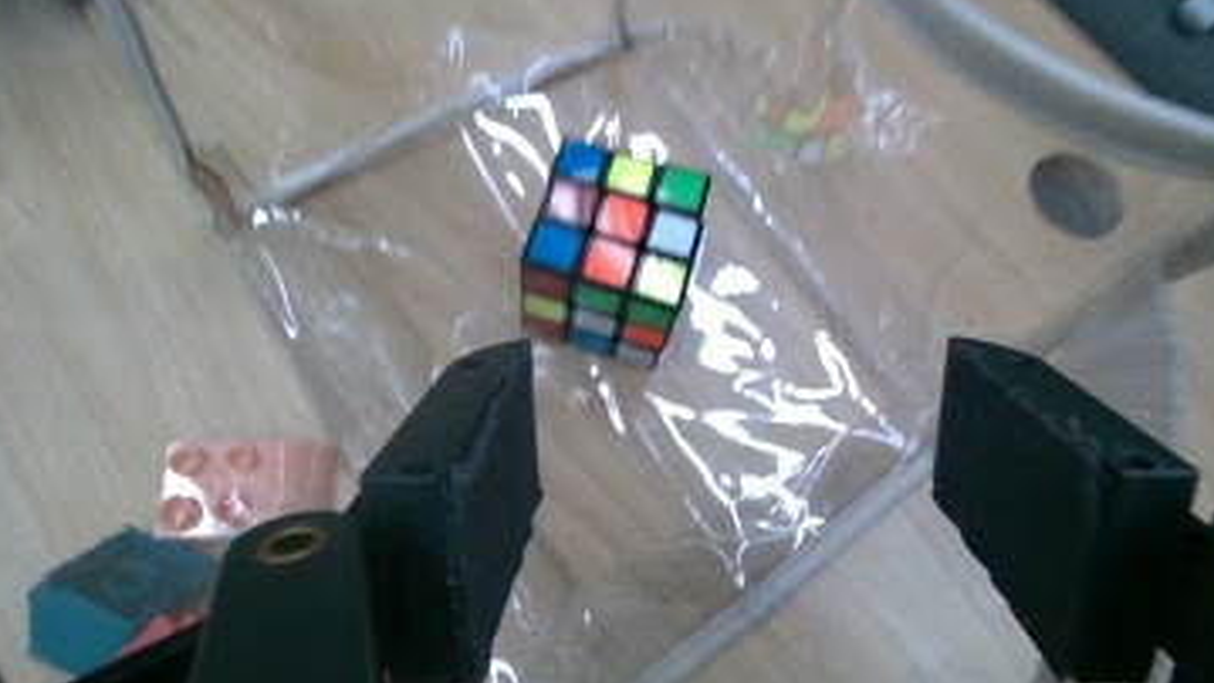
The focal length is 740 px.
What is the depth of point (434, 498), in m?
0.07
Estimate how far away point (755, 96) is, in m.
0.35
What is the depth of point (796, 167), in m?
0.34
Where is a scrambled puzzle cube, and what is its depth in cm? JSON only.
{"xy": [613, 241], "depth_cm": 24.7}
